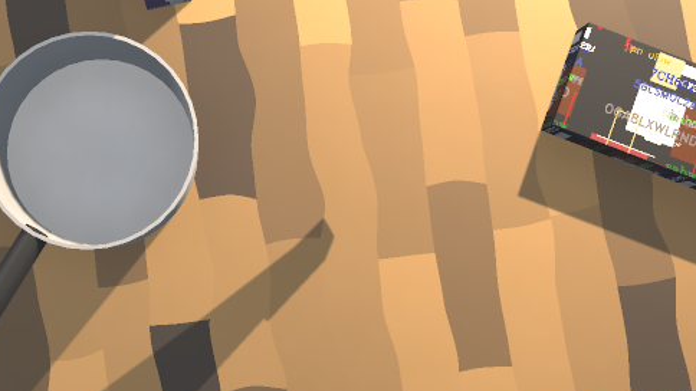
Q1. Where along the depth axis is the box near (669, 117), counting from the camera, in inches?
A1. Around 39.3 in.

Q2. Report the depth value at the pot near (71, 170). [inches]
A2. About 38.5 in.

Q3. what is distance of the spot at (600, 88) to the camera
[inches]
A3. Approximately 39.2 in.

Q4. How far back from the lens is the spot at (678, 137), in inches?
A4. It's roughly 39.3 in from the lens.

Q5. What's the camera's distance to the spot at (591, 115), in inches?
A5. The camera is 39.1 in from the spot at (591, 115).

